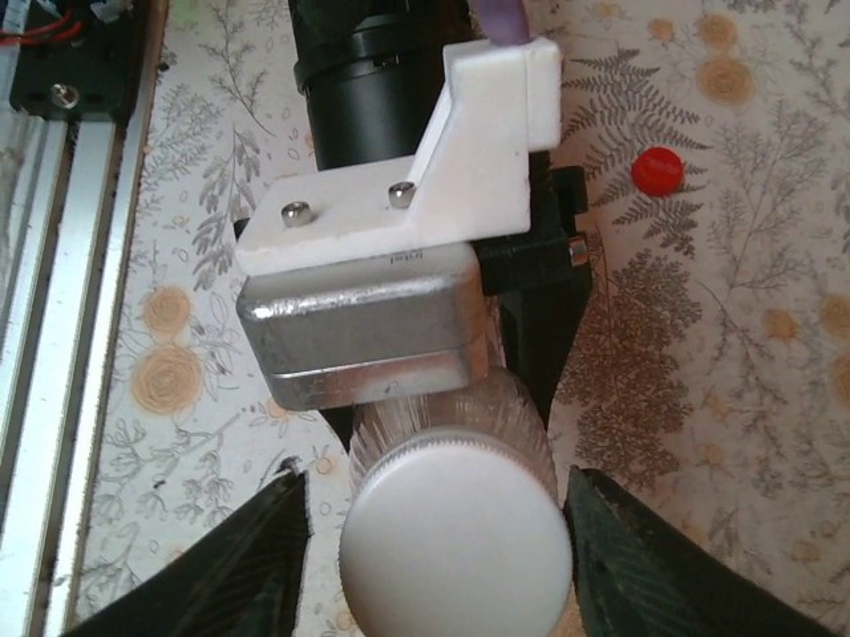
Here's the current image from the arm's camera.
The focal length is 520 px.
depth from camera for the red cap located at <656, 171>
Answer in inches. about 12.6 in
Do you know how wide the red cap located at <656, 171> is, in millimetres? about 32 mm
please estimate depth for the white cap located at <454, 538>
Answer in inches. about 3.2 in
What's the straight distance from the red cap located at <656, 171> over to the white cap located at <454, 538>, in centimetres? about 30.5 cm
